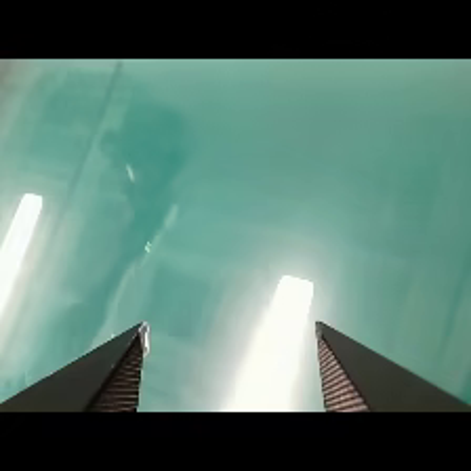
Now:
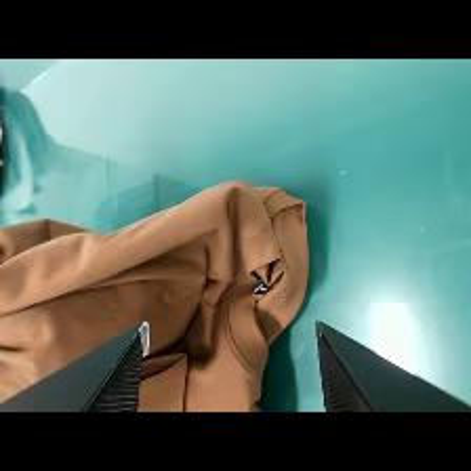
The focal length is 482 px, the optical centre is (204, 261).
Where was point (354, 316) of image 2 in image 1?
out of view
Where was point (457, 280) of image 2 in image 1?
out of view
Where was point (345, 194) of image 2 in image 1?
out of view
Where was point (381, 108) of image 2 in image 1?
out of view
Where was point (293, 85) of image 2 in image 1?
out of view
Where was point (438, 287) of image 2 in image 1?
out of view
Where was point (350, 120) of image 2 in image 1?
out of view
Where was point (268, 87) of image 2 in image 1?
out of view
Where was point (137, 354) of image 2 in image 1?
on the gripper
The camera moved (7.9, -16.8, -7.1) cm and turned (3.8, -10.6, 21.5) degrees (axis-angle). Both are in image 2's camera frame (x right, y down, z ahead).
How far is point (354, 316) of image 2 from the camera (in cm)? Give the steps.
Match in image 1: out of view, so can't triangulate
Depth: about 33.4 cm
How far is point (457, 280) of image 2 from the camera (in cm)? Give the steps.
Match in image 1: out of view, so can't triangulate
Depth: about 29.6 cm
